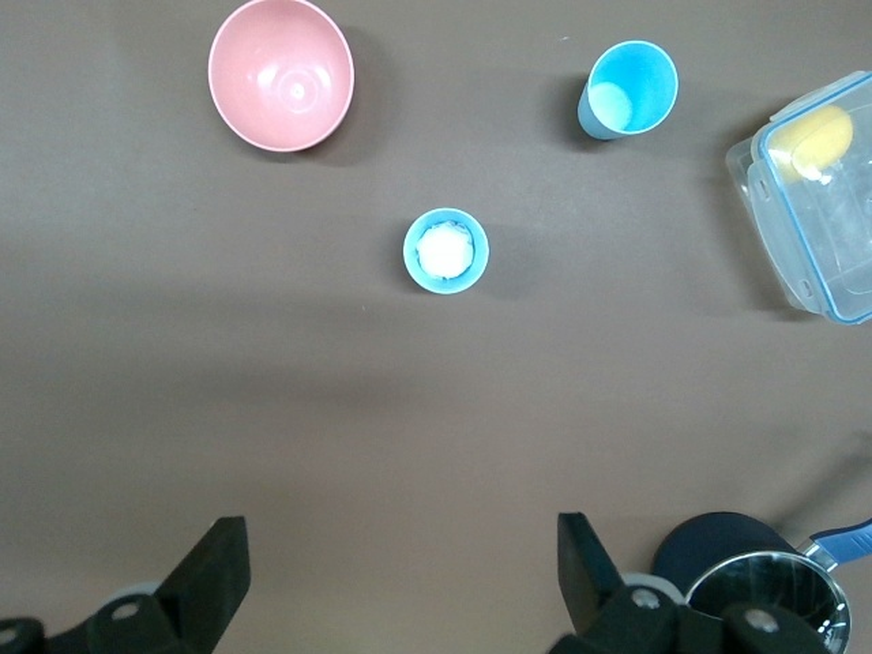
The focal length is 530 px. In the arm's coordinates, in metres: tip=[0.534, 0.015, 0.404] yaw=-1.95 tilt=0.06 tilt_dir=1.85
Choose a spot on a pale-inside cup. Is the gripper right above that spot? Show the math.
Pale-inside cup: at (446, 252)
Going straight down, the gripper lands at: (443, 327)
Error right in the image ≈ 0.004 m
Error up in the image ≈ 0.079 m
Image right, in the arm's axes = (cos(yaw), sin(yaw)) = (cos(-1.95), sin(-1.95)) = (-0.370, -0.929)
Image up, in the arm's axes = (-sin(yaw), cos(yaw)) = (0.929, -0.370)
Move = error right × image right + error up × image up = 0.004 × (-0.370, -0.929) + 0.079 × (0.929, -0.370) = (0.072, -0.033) m
Goal = tip + move = (0.534, 0.015) + (0.072, -0.033) = (0.606, -0.018) m
Distance to move = √(0.072² + (-0.033)²) = 0.079 m
Lined up (within 0.02 m)? 0.079 ≥ 0.02, so no
